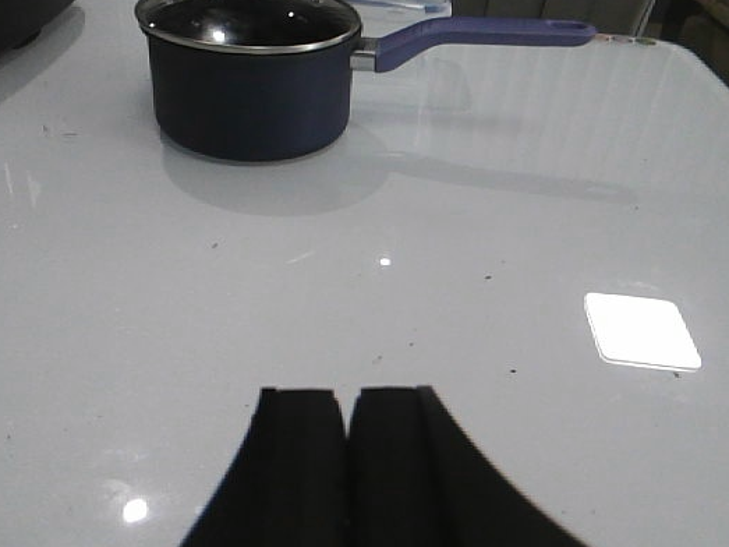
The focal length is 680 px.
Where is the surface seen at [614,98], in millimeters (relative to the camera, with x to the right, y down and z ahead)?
(251, -176, 703)

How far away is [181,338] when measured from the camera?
1.194ft

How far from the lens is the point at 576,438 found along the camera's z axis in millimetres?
337

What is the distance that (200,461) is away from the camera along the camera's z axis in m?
0.303

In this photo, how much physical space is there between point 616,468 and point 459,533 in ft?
0.898

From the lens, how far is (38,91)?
1.950 ft

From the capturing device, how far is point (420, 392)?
0.114 meters

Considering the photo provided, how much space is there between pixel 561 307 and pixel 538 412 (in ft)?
0.296

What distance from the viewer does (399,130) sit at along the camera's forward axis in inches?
23.50

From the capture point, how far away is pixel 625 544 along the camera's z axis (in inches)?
11.54

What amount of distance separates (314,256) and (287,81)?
14.1 cm

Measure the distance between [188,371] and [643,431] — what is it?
0.225 meters

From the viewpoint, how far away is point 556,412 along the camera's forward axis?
0.349 meters

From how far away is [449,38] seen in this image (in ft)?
1.748

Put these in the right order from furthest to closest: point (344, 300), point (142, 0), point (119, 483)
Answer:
1. point (142, 0)
2. point (344, 300)
3. point (119, 483)

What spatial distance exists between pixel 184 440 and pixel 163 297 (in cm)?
10.4

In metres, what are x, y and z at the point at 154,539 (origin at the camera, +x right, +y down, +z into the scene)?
(-0.083, 0.105, 0.272)

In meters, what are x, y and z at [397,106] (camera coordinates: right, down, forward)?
(0.031, -0.155, 0.639)

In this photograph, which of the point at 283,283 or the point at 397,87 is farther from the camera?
the point at 397,87

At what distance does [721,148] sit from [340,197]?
1.180ft

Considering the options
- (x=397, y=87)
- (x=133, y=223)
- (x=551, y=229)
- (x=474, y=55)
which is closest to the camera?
(x=133, y=223)

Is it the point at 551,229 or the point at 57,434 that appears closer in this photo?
the point at 57,434

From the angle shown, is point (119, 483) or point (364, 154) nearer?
point (119, 483)
